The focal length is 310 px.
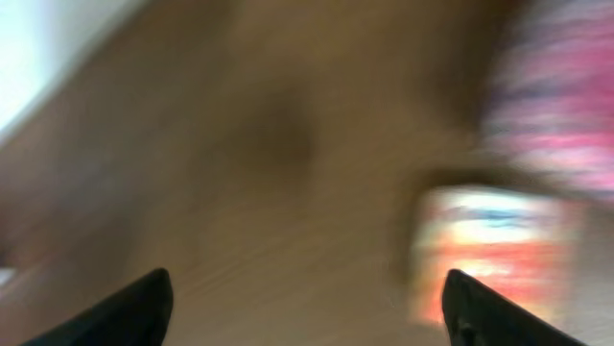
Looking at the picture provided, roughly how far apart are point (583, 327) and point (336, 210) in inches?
5.79

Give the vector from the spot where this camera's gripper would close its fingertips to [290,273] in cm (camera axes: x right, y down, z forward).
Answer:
(-1.0, 3.7, 12.6)

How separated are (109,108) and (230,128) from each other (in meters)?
0.130

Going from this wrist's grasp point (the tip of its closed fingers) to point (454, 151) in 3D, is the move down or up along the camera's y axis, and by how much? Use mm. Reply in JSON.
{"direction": "up", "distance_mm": 47}

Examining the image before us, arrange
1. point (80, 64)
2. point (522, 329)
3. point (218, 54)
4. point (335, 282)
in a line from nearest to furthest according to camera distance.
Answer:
1. point (522, 329)
2. point (335, 282)
3. point (218, 54)
4. point (80, 64)

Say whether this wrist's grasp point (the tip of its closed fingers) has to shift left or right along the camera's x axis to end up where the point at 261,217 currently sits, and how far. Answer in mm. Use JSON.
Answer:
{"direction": "left", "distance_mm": 31}

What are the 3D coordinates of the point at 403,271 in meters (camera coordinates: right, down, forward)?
(0.062, 0.062, 0.195)

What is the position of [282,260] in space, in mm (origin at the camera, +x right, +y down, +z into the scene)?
(-15, 63, 223)

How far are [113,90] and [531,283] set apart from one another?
346mm

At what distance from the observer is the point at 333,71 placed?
213mm

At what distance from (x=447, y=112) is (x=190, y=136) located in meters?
0.190

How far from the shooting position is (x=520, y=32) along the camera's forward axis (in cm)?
17.4

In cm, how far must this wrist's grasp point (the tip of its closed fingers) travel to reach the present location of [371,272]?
12.0

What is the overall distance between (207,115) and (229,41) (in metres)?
0.060

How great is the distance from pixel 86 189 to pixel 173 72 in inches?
5.56

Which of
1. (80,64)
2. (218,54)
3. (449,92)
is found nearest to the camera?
(449,92)

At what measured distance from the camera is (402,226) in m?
0.196

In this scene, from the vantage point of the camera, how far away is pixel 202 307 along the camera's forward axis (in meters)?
0.245

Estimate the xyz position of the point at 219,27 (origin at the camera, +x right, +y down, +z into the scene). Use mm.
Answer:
(-67, -114, 244)

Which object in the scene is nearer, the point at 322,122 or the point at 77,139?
the point at 322,122

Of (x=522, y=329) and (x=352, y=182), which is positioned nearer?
(x=522, y=329)

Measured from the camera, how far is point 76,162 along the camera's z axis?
29.5 centimetres

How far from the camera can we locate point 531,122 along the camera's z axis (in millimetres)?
172

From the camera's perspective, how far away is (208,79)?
246 mm

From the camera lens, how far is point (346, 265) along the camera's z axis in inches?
8.15

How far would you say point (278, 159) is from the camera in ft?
0.738

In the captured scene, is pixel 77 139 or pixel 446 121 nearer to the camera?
pixel 446 121
